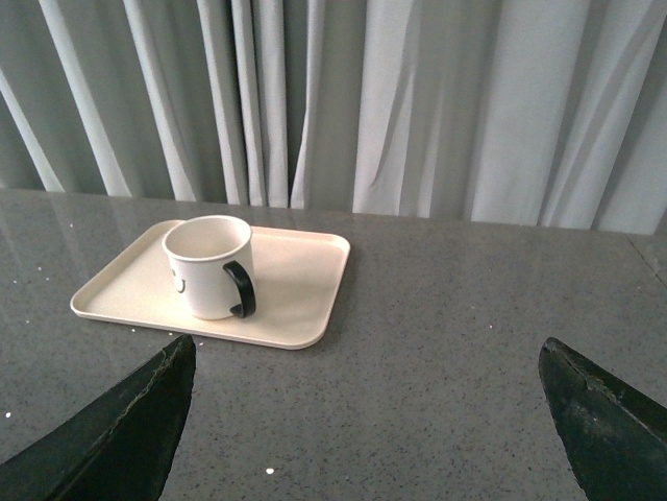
(1) What is the true 3D distance from the mug near (211,266) to the plate near (297,283)?
A: 28.7 inches
B: 16.3 inches
C: 5.2 inches
D: 9.2 inches
Solution: C: 5.2 inches
(2) Hey, how wide's the mug?
A: 5.4 inches
B: 3.3 inches
Solution: B: 3.3 inches
(3) What depth would a depth sensor at the camera report for the mug?
A: 16.6 inches
B: 9.8 inches
Solution: A: 16.6 inches
(4) I want to know how far the plate is from the camera.
A: 93.8 inches
B: 44.1 inches
C: 9.7 inches
D: 20.7 inches
Solution: D: 20.7 inches
(5) What's the end-to-end length of the mug?
A: 4.8 inches
B: 18.3 inches
C: 2.5 inches
D: 9.4 inches
Solution: A: 4.8 inches
